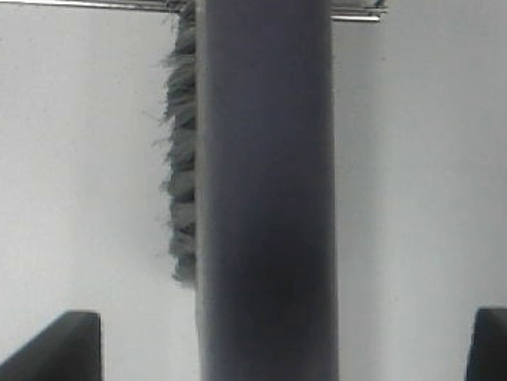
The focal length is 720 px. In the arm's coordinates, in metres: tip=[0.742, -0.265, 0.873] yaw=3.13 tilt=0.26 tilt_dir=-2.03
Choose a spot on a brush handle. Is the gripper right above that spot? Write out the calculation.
Brush handle: pixel (264, 242)
Going straight down, the gripper lands at: (268, 311)
Gap right in the picture ~ 0.000 m
Gap up in the picture ~ 0.014 m
Picture right, in the arm's axes = (cos(yaw), sin(yaw)) = (cos(3.13), sin(3.13)) = (-1.000, 0.012)
Picture up, in the arm's axes = (-sin(yaw), cos(yaw)) = (-0.012, -1.000)
Move = gap right * picture right + gap up * picture up = 0.000 * (-1.000, 0.012) + 0.014 * (-0.012, -1.000) = (0.000, -0.014) m
New position = tip + move = (0.742, -0.265) + (0.000, -0.014) = (0.742, -0.279) m
Length of the move = sqrt(0.000**2 + (-0.014)**2) = 0.014 m
Lined up (within 0.02 m)? 0.014 < 0.02, so yes
